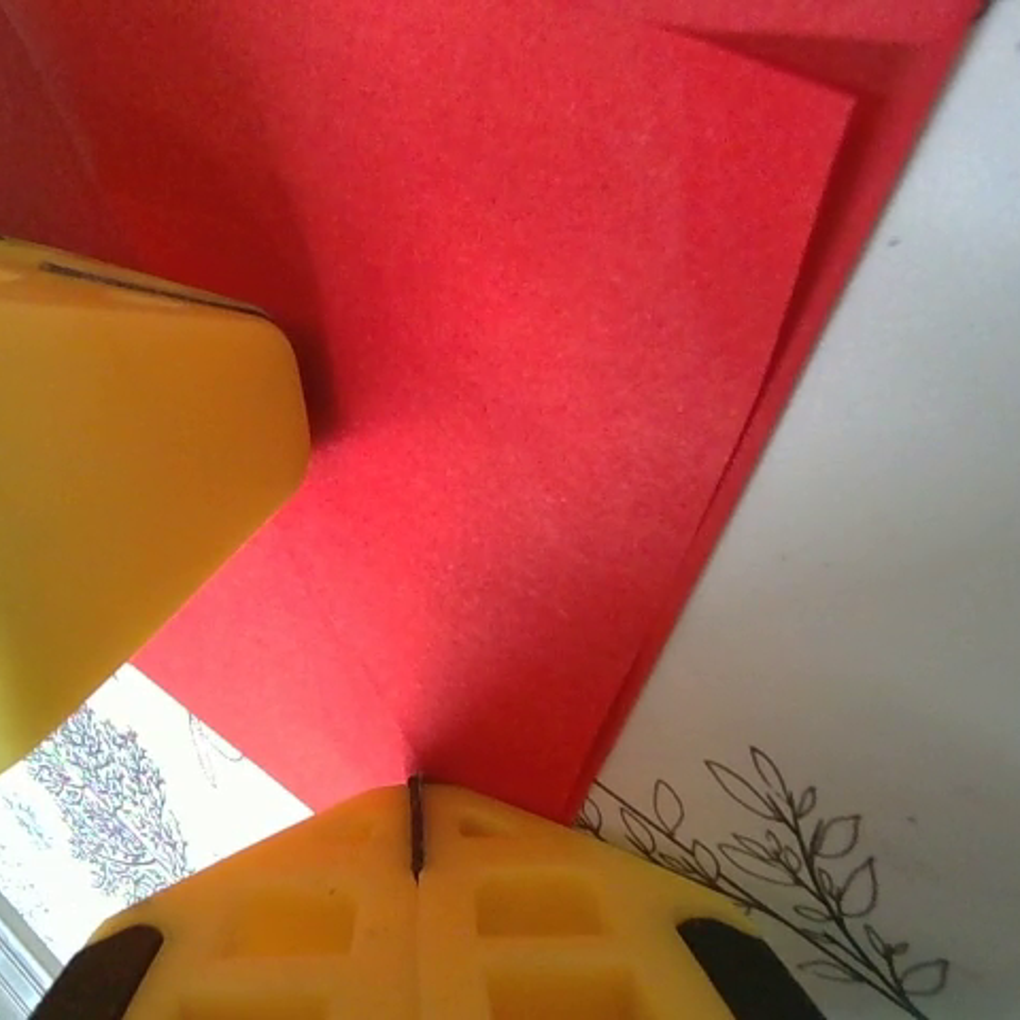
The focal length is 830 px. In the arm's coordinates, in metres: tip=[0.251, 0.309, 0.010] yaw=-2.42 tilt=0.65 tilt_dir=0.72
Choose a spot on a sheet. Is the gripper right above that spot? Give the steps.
Sheet: pixel (551, 319)
Spot straight below the gripper: (426, 817)
Gap right in the image ≈ 0.013 m
Gap up in the image ≈ 0.058 m
Image right, in the arm's axes = (cos(yaw), sin(yaw)) = (cos(-2.42), sin(-2.42)) = (-0.751, -0.661)
Image up, in the arm's axes = (-sin(yaw), cos(yaw)) = (0.661, -0.751)
Move = gap right × image right + gap up × image up = 0.013 × (-0.751, -0.661) + 0.058 × (0.661, -0.751) = (0.029, -0.052) m
New position = tip + move = (0.251, 0.309) + (0.029, -0.052) = (0.280, 0.257) m
Length of the move = √(0.029² + (-0.052)²) = 0.060 m
Lined up (within 0.02 m)? 0.060 ≥ 0.02, so no
